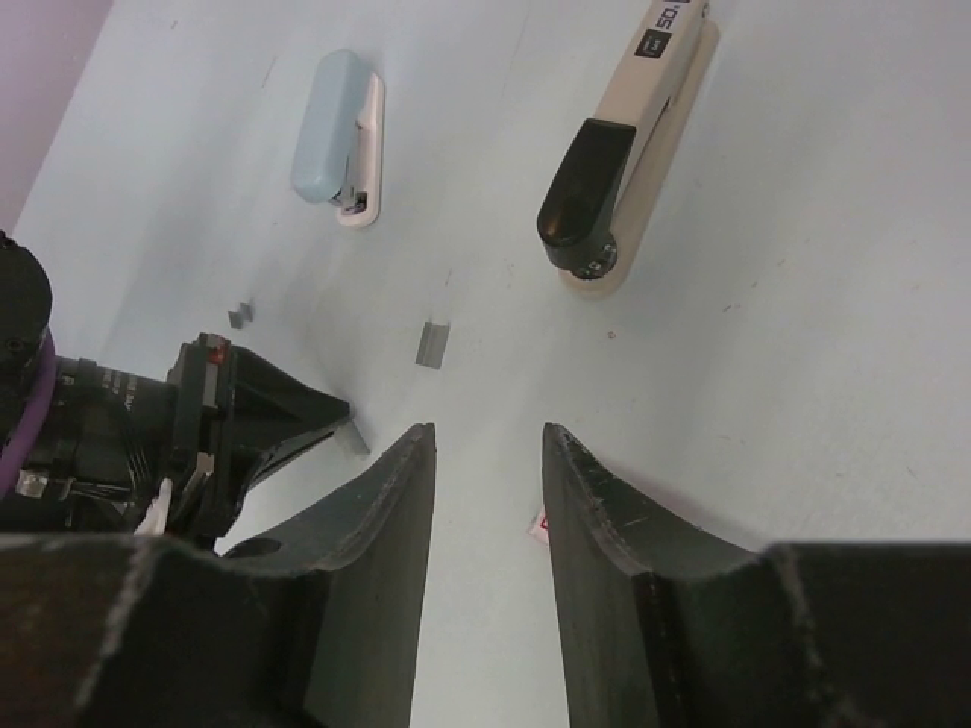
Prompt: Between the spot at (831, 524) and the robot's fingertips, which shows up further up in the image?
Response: the robot's fingertips

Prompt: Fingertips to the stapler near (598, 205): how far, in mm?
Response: around 143mm

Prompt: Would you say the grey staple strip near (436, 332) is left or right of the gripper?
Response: left

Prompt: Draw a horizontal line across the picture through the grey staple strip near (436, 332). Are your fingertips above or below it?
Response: below

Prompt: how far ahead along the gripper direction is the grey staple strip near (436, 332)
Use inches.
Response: around 6.0in

